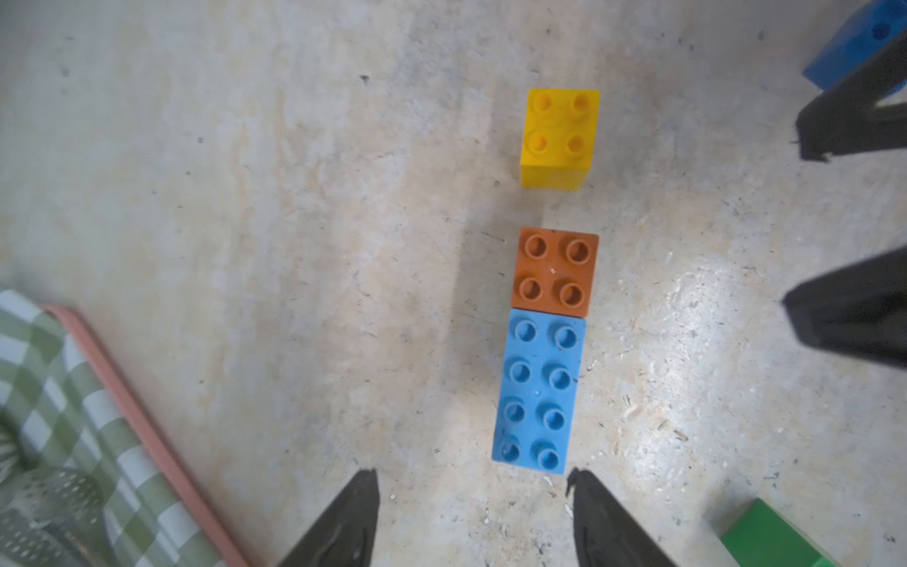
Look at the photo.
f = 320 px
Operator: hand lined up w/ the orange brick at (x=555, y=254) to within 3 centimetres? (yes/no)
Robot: No
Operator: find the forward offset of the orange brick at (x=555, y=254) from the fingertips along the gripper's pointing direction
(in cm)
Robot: Approximately 5.6 centimetres
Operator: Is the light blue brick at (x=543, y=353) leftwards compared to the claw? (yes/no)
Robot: No
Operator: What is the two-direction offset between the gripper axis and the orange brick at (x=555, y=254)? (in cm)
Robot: Right: 3.7 centimetres; up: 4.6 centimetres
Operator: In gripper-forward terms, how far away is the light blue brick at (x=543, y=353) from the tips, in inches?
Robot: Approximately 1.7 inches
